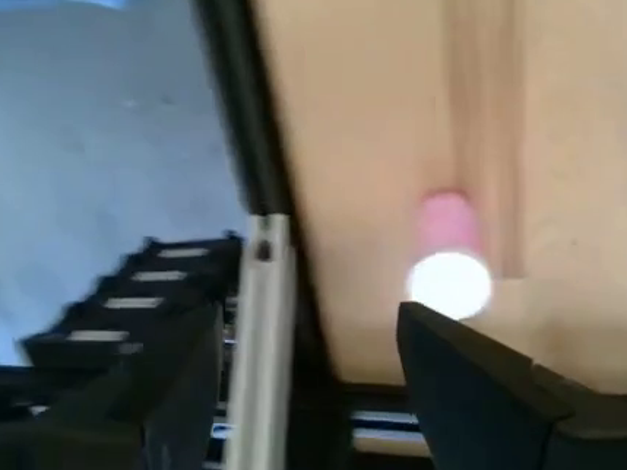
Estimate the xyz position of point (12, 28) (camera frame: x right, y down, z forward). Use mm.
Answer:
(-626, -431, 923)

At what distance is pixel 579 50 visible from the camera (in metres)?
0.179

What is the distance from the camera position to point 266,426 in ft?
0.678

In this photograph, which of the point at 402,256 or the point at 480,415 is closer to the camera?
the point at 480,415

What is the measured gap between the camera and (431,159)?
21.1 centimetres

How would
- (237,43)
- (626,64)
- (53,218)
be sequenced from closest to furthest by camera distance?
(626,64) < (237,43) < (53,218)

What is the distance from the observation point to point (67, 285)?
47.85 inches

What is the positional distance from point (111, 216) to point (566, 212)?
3.426 ft

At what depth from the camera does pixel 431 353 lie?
88 millimetres

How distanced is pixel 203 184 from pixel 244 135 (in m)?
0.776

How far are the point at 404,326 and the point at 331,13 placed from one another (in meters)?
0.144

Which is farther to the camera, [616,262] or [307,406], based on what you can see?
[307,406]

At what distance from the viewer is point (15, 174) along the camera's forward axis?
1095 mm

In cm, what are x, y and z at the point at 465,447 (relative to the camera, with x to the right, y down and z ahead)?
(2.4, 3.4, 7.8)

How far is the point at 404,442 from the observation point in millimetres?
279

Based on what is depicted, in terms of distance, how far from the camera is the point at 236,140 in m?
0.223

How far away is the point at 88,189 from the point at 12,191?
0.241m

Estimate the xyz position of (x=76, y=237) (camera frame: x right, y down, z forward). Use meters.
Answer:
(-0.592, 0.005, 1.131)

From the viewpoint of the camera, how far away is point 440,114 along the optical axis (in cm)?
20.1

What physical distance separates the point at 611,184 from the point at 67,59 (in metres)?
1.014

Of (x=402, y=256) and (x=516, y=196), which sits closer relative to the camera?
(x=516, y=196)

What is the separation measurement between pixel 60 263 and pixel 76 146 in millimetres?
350

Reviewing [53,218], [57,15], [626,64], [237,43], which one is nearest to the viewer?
[626,64]
